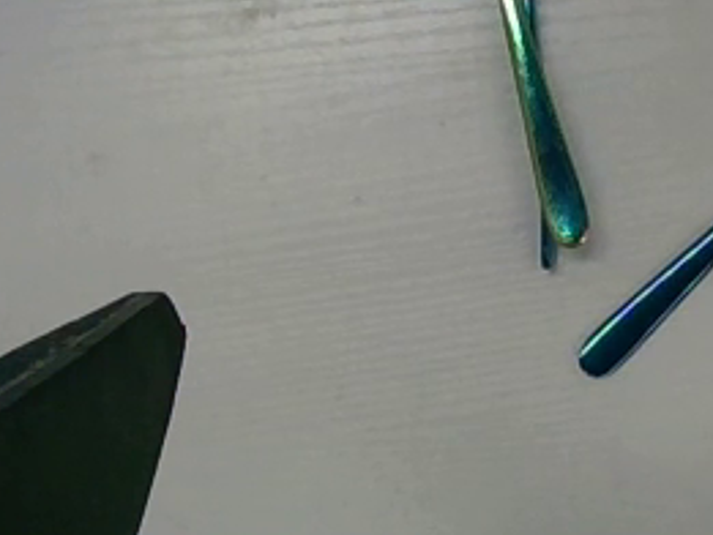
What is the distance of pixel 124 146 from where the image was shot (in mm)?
310

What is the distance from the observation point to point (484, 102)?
290 mm

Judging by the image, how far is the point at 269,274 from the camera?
30.5 cm

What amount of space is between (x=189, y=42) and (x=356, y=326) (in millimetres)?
92

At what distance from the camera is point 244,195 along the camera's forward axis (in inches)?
12.00

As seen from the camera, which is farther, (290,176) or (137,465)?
(290,176)

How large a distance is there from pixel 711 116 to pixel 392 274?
0.321 ft

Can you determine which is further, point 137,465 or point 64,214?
point 64,214

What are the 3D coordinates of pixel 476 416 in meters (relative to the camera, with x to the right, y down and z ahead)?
(0.034, 0.041, 0.296)

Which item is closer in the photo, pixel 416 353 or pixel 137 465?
pixel 137 465

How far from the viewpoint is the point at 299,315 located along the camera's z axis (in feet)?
0.997

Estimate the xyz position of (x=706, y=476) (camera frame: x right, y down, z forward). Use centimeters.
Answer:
(9.5, 5.7, 28.5)

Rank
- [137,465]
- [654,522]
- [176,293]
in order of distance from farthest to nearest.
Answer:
[176,293] > [654,522] > [137,465]

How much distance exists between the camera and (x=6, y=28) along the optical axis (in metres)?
0.315

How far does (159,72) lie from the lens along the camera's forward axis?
30.7 cm

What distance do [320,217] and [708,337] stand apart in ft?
0.366

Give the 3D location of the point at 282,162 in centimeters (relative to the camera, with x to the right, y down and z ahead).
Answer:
(-2.0, -2.9, 30.2)

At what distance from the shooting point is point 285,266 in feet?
0.997

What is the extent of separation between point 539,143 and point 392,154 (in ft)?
0.137

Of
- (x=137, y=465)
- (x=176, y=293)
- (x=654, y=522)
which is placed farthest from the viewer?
(x=176, y=293)

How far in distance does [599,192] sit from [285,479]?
0.388 ft

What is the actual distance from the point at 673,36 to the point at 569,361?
93 mm

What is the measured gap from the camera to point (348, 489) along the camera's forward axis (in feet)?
0.999
